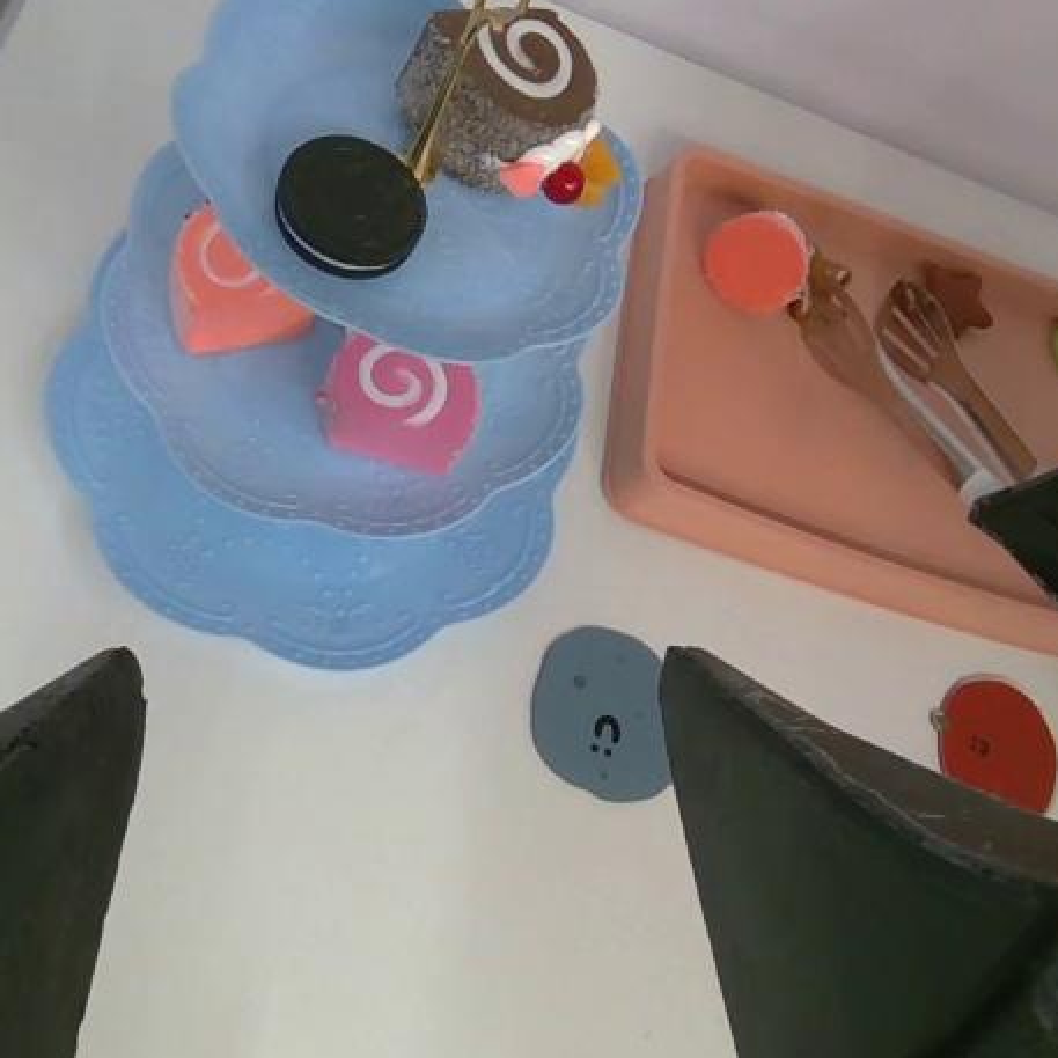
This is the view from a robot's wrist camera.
Suppose the brown star at column 950, row 283 gets packed so it sits right over the black cookie at column 348, row 190. In the photo, does the brown star at column 950, row 283 move right or left?
Answer: left
Turn this photo 90° to the right: does the black cookie at column 348, row 190 end up above or below the brown star at column 950, row 283?
Answer: above
To turn away from the red coaster at column 996, row 744, should the wrist camera pan left or right?
Answer: left
